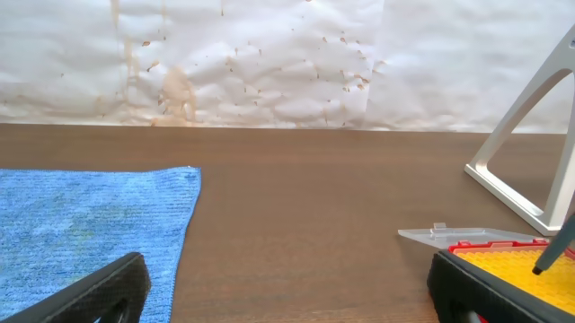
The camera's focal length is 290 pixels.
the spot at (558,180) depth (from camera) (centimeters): 36.8
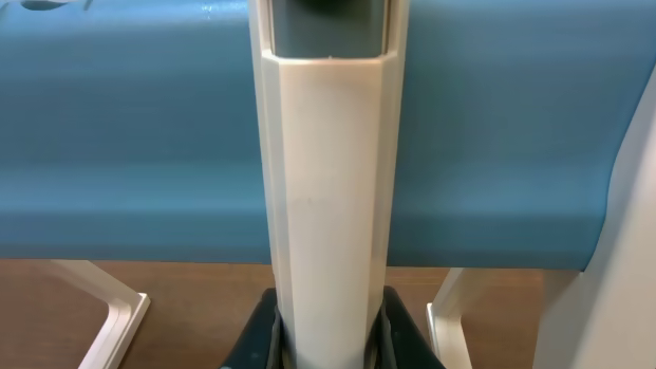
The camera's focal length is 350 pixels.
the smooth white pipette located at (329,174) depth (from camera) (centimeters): 6.0
